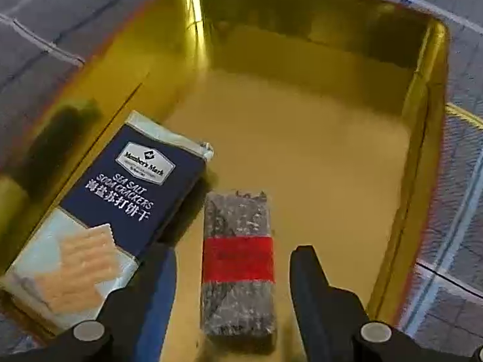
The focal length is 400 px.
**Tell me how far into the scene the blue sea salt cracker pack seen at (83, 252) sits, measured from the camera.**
172 mm

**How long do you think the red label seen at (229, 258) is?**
26 mm

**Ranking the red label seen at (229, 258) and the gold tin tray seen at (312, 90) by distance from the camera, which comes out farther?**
the gold tin tray

